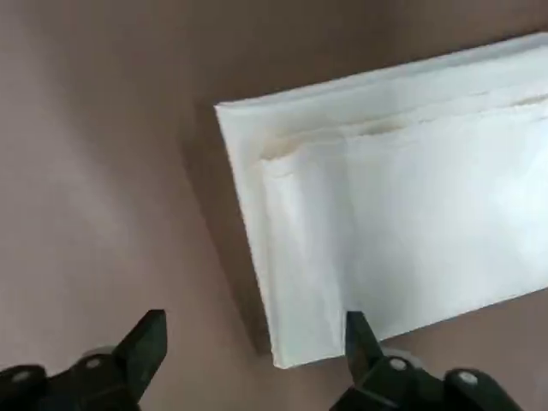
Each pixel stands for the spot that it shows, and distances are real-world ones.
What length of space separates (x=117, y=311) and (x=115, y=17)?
205mm

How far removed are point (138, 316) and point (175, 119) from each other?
161mm

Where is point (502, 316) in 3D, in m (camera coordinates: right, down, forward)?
(0.263, 0.123, 0.382)

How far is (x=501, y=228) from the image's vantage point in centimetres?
31.1

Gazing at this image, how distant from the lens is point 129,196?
22.4cm

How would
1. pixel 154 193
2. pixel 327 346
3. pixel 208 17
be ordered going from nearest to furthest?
pixel 208 17 < pixel 154 193 < pixel 327 346

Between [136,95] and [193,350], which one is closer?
[136,95]

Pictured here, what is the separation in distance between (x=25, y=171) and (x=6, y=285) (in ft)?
0.288

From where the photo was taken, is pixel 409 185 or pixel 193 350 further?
pixel 193 350

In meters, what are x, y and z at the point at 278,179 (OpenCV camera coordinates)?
(0.002, -0.022, 0.240)

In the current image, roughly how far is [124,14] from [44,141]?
8.8cm

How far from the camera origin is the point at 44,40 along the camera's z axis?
178 mm

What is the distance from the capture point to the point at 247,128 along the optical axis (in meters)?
0.221

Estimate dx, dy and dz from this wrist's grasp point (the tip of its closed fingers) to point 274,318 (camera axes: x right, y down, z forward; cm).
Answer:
(0.7, 4.7, 14.3)

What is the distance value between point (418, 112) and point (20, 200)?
0.274 metres

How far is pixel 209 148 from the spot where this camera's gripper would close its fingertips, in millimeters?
120

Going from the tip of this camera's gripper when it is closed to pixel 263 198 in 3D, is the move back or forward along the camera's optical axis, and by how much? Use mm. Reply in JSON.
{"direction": "forward", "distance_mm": 89}

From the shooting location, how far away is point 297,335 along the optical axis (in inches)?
12.32

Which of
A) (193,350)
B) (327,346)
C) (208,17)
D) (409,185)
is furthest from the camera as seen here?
(327,346)

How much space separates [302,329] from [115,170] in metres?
0.212

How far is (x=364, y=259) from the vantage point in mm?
293

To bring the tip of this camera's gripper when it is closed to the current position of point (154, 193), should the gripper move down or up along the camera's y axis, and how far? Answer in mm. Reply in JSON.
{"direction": "up", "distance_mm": 62}

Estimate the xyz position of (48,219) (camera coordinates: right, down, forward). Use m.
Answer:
(-0.150, 0.006, 0.218)

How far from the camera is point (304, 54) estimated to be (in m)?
0.212

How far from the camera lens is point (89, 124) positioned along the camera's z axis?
200mm

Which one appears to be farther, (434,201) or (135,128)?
(434,201)

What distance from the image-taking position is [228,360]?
31.1 centimetres
